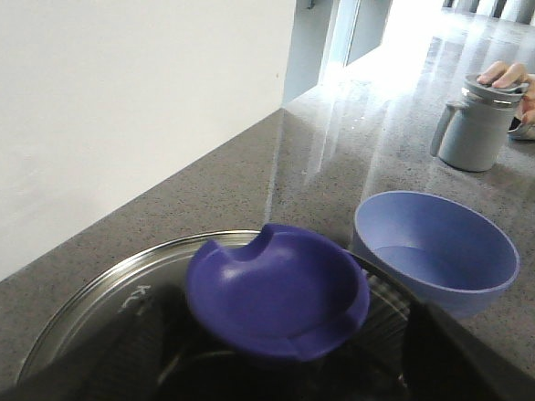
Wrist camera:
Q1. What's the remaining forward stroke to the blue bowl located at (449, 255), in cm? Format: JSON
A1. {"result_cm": 32.4}

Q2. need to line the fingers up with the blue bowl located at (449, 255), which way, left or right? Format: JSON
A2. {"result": "right"}

